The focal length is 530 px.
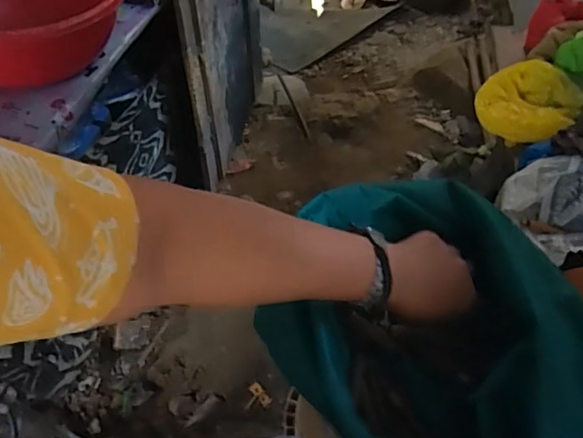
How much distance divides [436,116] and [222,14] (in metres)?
0.648

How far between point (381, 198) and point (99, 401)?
623mm

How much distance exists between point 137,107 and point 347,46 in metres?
1.007

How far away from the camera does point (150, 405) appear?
0.853 m

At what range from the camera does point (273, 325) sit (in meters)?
0.481

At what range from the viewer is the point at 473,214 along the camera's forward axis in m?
0.566

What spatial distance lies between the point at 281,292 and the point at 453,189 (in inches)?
10.70

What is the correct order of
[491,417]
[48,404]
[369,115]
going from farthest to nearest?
[369,115] > [48,404] > [491,417]

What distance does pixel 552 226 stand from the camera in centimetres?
61.7

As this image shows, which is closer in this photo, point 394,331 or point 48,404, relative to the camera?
point 394,331

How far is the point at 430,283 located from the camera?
0.468 metres

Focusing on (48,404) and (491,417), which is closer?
(491,417)

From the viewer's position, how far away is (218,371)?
860 mm

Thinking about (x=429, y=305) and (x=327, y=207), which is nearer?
(x=429, y=305)

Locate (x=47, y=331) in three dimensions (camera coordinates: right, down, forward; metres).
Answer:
(-0.140, 0.064, 0.288)

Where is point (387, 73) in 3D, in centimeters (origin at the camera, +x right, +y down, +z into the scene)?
(29.3, -45.6, 169.0)

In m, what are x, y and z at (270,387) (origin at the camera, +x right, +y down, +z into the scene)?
(-0.038, 0.279, 0.872)

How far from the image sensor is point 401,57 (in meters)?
1.820

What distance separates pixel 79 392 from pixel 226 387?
281 mm

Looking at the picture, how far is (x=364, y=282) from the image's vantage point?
1.442 ft

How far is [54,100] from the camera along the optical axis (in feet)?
2.335

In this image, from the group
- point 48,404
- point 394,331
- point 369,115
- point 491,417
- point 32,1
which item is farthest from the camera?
point 369,115

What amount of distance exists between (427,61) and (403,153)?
0.347 metres
